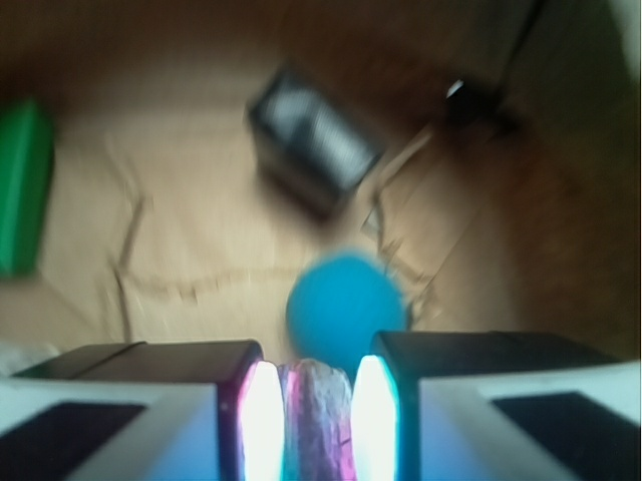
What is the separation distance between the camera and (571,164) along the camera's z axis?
10.9 centimetres

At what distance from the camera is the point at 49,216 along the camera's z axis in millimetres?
124

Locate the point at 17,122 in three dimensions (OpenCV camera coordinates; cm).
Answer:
(-10.8, -4.6, 11.3)

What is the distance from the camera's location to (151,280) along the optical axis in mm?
125

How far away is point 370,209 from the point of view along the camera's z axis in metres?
0.149

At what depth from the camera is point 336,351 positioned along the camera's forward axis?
0.349 feet

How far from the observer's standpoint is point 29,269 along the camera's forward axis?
114 mm

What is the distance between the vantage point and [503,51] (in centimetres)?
10.0

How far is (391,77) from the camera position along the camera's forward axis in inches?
5.92

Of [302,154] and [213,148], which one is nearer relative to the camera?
[302,154]

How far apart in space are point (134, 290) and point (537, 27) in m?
0.159

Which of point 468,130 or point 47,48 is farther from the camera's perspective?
point 468,130

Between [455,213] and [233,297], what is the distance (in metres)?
0.105

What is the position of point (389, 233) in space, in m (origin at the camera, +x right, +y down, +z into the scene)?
(0.037, -0.005, 0.144)

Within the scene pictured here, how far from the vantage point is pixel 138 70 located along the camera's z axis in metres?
0.133

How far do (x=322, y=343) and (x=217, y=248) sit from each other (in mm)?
57

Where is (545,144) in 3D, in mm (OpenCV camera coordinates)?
(88, -37, 115)

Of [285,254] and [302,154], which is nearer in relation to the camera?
[302,154]

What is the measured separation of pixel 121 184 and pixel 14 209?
3.9 centimetres

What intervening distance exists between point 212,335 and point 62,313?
0.055 meters

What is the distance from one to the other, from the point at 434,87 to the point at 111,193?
15.0cm
